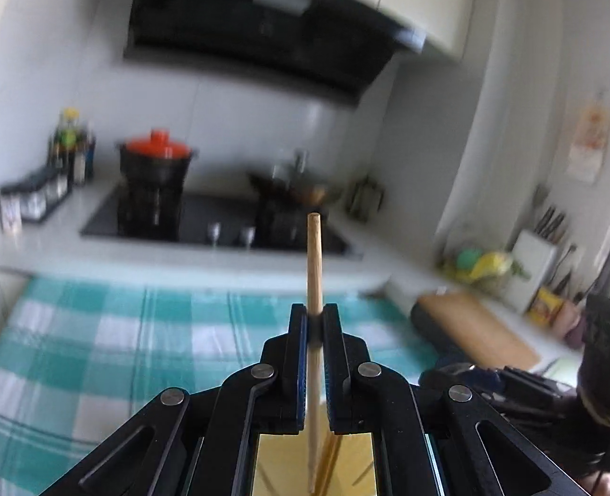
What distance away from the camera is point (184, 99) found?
0.886 meters

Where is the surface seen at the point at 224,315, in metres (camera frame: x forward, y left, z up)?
(0.551, 0.158, -0.134)

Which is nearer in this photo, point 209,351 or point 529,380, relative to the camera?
point 529,380

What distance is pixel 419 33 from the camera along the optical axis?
0.686 meters

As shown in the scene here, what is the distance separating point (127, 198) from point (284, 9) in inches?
28.69

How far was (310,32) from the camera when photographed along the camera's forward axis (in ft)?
2.490

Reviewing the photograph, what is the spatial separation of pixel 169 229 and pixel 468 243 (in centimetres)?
89.7

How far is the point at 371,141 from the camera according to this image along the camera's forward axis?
1.219m

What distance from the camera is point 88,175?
80.2 cm

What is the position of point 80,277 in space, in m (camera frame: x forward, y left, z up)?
(0.473, 0.466, -0.066)

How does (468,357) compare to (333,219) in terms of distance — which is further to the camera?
(333,219)

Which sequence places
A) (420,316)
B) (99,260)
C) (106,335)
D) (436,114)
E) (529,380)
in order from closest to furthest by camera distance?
(529,380)
(106,335)
(99,260)
(420,316)
(436,114)

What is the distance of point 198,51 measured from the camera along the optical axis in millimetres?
741

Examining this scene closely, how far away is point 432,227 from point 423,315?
0.393 meters

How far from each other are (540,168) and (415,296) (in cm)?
65.6

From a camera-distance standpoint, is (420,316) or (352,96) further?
(352,96)

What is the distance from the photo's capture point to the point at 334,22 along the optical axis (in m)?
0.702

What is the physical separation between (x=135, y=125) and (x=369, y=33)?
2.821 ft

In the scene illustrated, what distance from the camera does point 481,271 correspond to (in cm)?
78.6

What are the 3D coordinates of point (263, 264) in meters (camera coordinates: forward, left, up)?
(0.672, 0.096, -0.037)

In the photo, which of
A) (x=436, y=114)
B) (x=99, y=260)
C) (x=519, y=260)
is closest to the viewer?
(x=99, y=260)

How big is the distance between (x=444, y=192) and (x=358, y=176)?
0.470 meters

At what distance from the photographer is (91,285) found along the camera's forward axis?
0.475 metres
